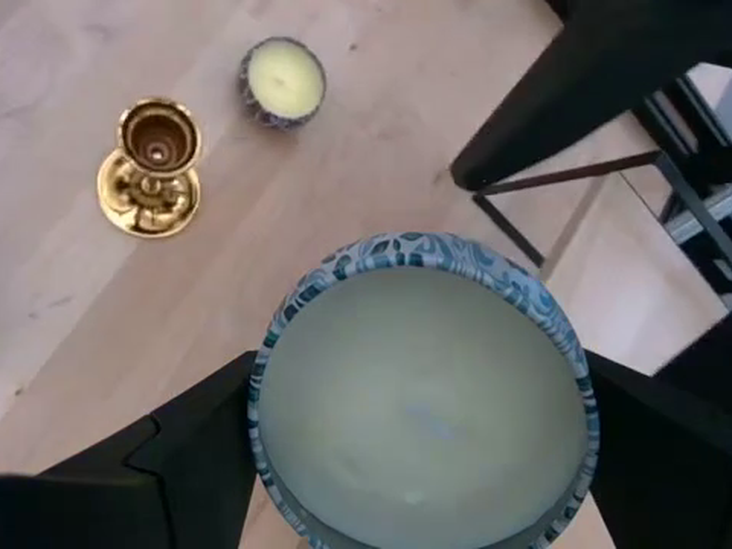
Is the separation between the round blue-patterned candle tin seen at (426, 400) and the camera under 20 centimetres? Yes.
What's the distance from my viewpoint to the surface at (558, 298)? 31.3 centimetres.
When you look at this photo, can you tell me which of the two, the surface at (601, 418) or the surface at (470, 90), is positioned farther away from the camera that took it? The surface at (470, 90).
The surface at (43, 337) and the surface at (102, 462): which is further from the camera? The surface at (43, 337).
